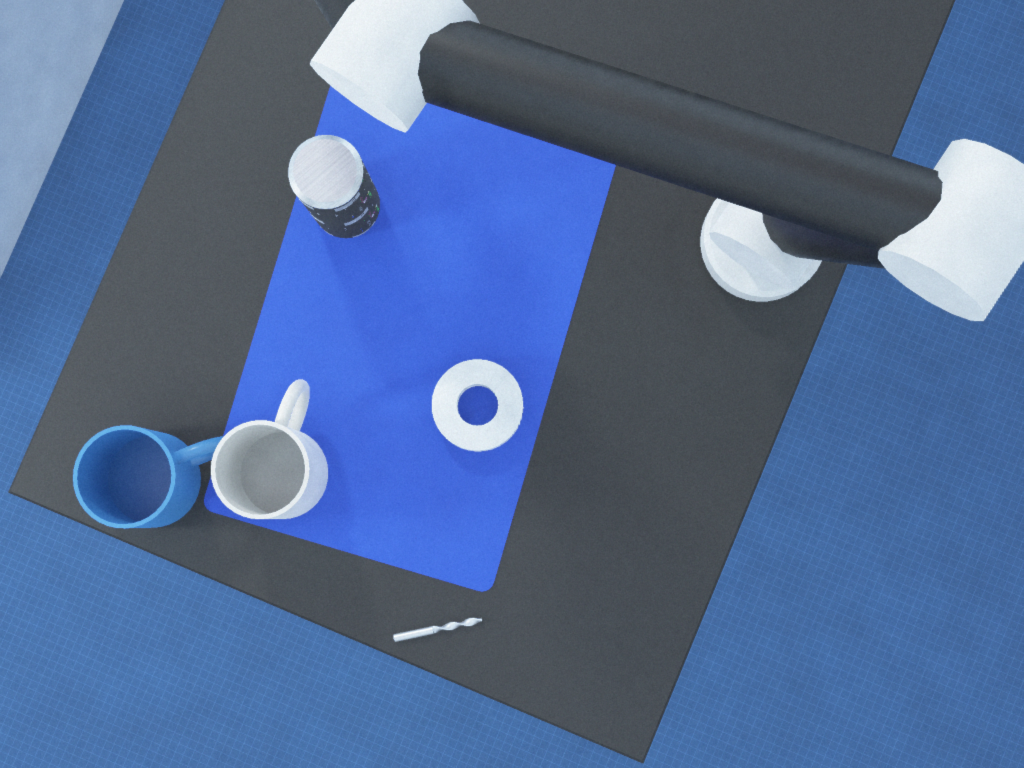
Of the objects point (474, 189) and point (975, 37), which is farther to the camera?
point (975, 37)

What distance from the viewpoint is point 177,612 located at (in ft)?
6.557

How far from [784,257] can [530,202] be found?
9.36 inches

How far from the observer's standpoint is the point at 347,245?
52.01 inches

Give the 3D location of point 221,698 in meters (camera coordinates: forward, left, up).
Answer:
(1.990, 0.342, -0.370)

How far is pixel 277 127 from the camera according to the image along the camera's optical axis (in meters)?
1.330

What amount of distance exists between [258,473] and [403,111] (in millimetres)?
409

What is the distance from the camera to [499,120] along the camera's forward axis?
0.993 m

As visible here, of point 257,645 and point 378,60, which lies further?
point 257,645

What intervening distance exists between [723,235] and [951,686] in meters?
0.988

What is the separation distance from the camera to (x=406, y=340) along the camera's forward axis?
131.4cm

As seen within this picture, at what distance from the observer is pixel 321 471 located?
4.157 ft

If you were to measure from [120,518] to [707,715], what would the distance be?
924mm

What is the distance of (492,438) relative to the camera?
128.8 centimetres

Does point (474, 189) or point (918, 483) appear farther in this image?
point (918, 483)

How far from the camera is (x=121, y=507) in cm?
130.4

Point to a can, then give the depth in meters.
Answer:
[334,186], 1.189 meters

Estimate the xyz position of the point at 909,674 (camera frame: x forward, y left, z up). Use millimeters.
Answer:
(1978, -465, -340)
